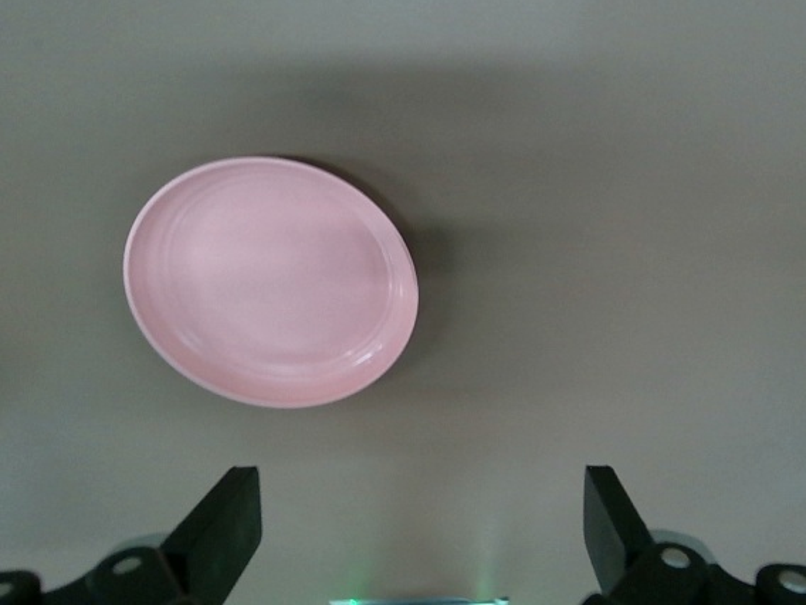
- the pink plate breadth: 196 mm.
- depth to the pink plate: 398 mm.
